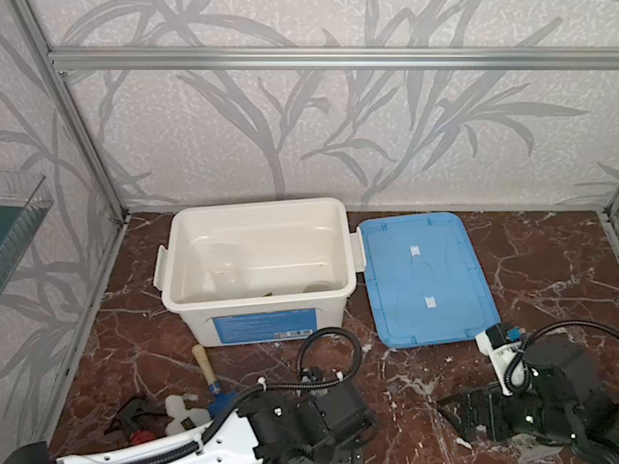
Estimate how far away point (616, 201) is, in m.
1.248
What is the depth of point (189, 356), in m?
0.985
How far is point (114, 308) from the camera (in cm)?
106.6
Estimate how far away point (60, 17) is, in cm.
91.8
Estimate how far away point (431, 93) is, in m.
1.055
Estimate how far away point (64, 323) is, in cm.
106.1
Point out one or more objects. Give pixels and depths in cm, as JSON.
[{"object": "aluminium frame profile", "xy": [67, 59], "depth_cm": 95.7}]
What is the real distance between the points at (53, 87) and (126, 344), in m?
0.507
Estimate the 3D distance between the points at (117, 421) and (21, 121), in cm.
55.3
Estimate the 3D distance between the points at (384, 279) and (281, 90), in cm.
44.0
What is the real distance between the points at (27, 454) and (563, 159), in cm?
114.0
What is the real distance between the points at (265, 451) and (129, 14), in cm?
80.2
